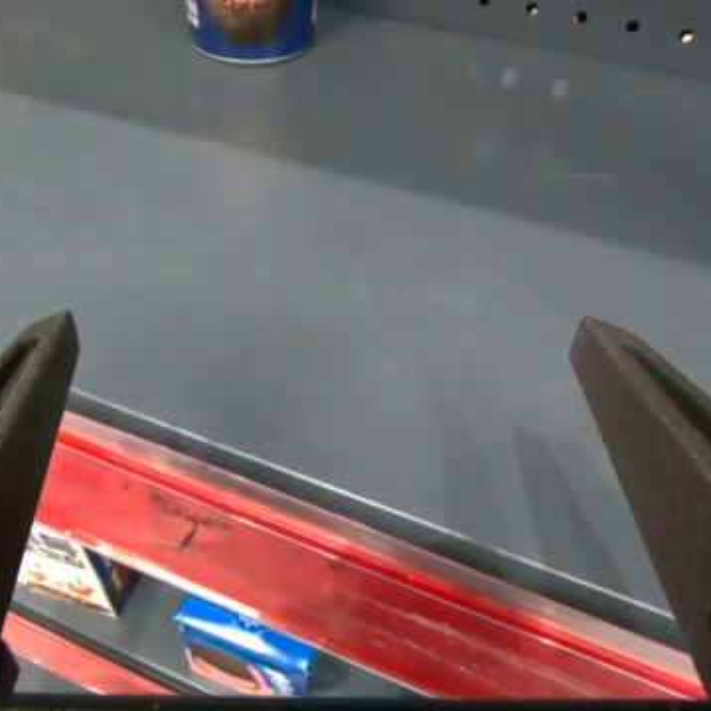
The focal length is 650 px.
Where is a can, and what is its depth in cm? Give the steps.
Pixel: (249, 32)
Edges: (190, 32), (313, 32)
Span in the image = 313 - 190 = 123 px
Physical span ~ 5.6 cm
Depth = focal length * physical span / span in the image = 650 * 5.6 / 123 = 29.6 cm
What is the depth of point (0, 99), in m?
0.262
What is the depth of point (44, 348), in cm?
10.5
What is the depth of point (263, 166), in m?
0.235
